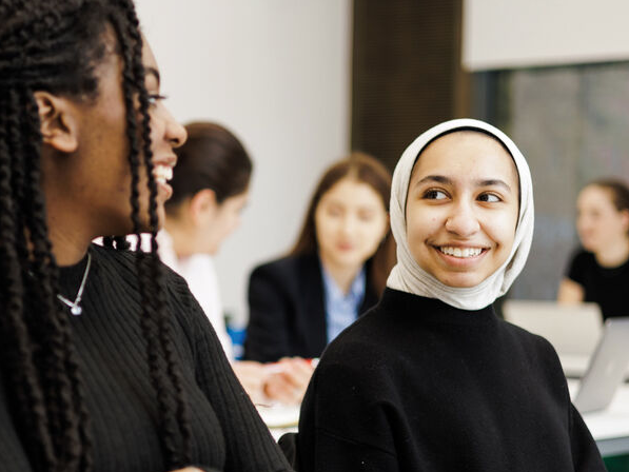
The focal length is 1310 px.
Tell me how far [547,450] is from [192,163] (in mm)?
1881

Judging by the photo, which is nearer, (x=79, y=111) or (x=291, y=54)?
(x=79, y=111)

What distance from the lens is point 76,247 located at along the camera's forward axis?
56.5 inches

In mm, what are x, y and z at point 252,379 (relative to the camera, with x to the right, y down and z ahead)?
(-148, 344, 3110)

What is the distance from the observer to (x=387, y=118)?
7.81 meters

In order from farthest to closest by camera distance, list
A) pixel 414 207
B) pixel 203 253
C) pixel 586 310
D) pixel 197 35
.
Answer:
pixel 197 35 > pixel 586 310 > pixel 203 253 > pixel 414 207

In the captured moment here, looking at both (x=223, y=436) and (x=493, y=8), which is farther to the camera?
(x=493, y=8)

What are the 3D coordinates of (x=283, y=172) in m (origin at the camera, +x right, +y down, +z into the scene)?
(-0.18, -0.37, 7.52)

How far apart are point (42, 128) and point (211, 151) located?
2209mm

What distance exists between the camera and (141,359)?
4.72 feet

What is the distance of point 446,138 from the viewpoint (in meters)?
1.90

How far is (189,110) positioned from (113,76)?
5.59 metres

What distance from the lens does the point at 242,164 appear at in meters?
3.61

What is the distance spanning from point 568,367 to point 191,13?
327 centimetres

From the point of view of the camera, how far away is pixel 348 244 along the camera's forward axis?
392 centimetres

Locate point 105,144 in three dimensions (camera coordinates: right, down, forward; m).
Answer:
(-0.22, -0.10, 1.39)

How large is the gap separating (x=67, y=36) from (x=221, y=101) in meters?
5.79

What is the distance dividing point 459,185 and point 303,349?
2092 millimetres

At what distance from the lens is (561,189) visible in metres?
7.08

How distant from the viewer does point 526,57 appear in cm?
716

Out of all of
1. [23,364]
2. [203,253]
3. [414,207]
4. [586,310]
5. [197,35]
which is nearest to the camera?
[23,364]

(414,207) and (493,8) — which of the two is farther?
(493,8)

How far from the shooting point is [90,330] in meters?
1.42
